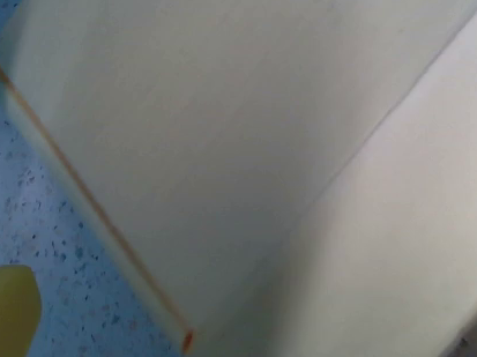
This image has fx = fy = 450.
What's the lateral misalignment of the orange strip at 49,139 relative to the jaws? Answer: Something like 5.1 centimeters left.
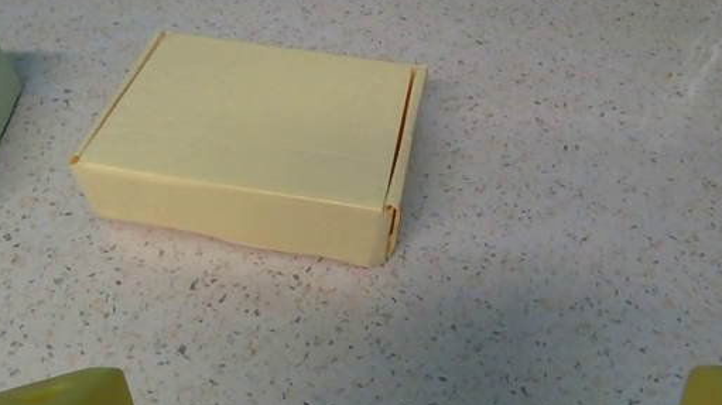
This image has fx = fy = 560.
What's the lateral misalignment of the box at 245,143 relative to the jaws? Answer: Something like 7.2 centimeters left.
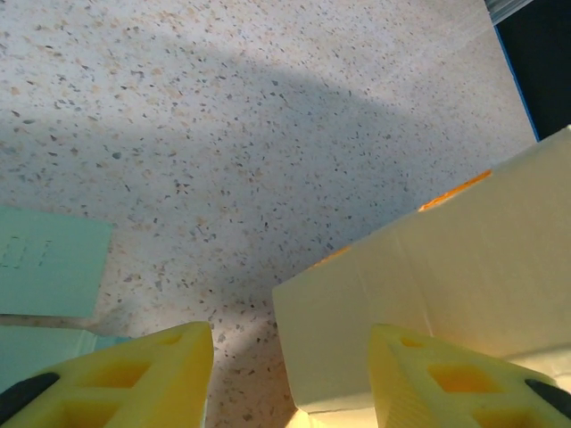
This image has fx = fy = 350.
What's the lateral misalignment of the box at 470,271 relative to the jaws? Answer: Something like 5.4 centimeters right.
